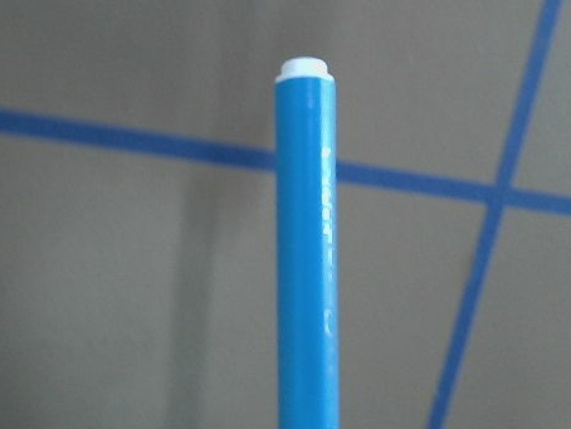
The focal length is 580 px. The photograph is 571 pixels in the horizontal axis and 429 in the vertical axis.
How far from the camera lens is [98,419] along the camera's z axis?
0.890 ft

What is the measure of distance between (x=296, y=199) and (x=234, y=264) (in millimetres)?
127

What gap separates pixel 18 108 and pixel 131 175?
5.3 cm

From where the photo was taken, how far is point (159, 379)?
0.274m

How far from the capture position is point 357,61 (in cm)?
26.8

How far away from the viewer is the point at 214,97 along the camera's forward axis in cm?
25.3

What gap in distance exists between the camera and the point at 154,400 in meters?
0.276

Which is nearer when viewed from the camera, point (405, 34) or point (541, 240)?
point (405, 34)

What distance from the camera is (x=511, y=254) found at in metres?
0.317

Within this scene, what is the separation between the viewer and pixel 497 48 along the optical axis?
28.8 centimetres

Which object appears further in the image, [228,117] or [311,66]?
[228,117]

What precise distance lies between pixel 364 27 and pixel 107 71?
118mm

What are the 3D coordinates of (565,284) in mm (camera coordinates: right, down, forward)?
(154, 39, 332)

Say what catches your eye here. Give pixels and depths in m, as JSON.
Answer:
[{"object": "blue pen", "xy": [306, 271], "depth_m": 0.152}]

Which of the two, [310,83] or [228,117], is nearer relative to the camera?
[310,83]

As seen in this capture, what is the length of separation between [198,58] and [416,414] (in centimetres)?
21.7

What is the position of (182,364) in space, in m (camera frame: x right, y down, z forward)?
(-0.048, 0.070, 0.276)

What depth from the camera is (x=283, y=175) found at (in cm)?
15.3
